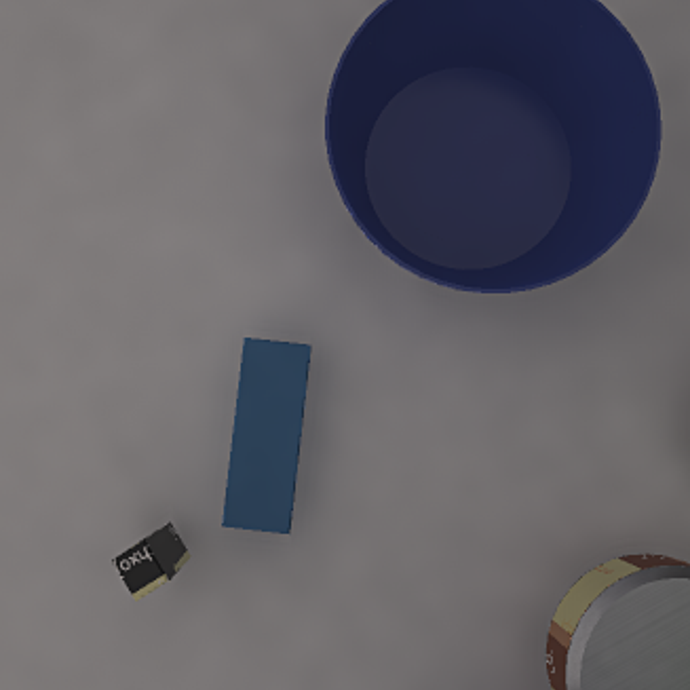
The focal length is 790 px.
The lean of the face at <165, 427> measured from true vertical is 90°.
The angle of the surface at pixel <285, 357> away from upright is 90°.
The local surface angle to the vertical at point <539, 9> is 17°.
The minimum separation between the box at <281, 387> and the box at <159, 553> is 2.0 cm.
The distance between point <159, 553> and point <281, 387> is 8.3 cm.
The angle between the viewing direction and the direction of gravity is 6°.
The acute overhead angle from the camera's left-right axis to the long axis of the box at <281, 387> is 84°.
